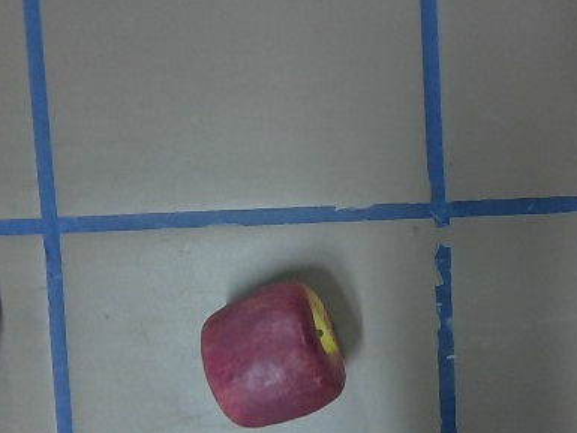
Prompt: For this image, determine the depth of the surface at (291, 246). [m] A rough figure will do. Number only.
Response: 0.43

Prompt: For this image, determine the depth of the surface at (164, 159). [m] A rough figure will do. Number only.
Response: 0.43

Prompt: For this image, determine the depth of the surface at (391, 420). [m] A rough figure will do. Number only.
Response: 0.42

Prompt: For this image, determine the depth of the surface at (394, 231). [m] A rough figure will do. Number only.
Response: 0.42

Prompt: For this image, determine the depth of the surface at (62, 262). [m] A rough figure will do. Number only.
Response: 0.45

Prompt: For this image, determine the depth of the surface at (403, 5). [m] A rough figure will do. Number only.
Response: 0.41

